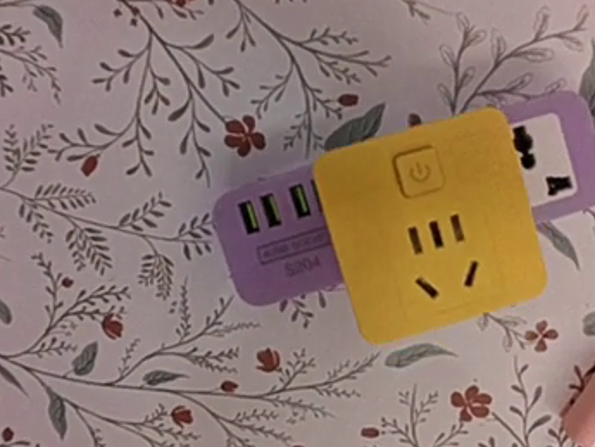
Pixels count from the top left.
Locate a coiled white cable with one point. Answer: I can't answer that: there isn't a coiled white cable in the photo.
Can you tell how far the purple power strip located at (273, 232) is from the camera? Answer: It's 235 mm away.
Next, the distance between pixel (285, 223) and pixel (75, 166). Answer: About 118 mm, straight-line.
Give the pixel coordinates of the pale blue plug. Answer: I don't see a pale blue plug.
